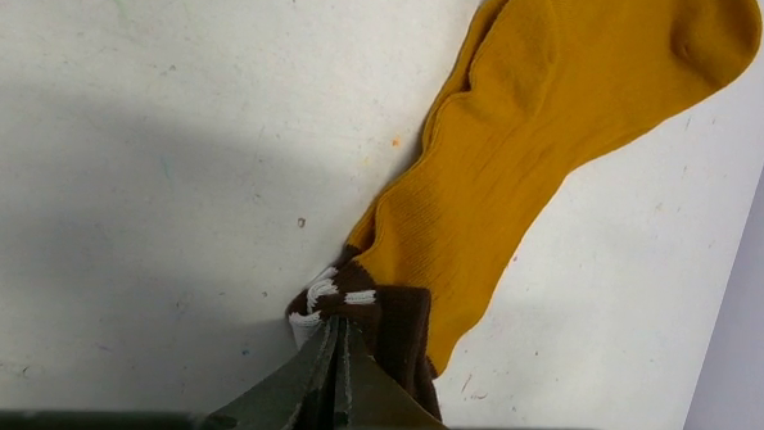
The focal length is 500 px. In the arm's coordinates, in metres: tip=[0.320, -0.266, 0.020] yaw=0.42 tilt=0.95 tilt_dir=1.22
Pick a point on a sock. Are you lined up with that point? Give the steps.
Sock: at (569, 69)
Going straight down, the gripper lands at: (315, 322)
Offset right in the picture ~ 0.127 m
Offset up in the picture ~ 0.085 m
Picture right, in the arm's axes = (cos(yaw), sin(yaw)) = (cos(0.42), sin(0.42)) = (0.913, 0.408)
Picture up, in the arm's axes = (-sin(yaw), cos(yaw)) = (-0.408, 0.913)
Move = offset right * picture right + offset up * picture up = 0.127 * (0.913, 0.408) + 0.085 * (-0.408, 0.913) = (0.081, 0.129) m
Goal = tip + move = (0.320, -0.266) + (0.081, 0.129) = (0.401, -0.137) m
Distance to move = sqrt(0.081**2 + 0.129**2) = 0.152 m
Lined up (within 0.02 m)? 0.152 >= 0.02, so no
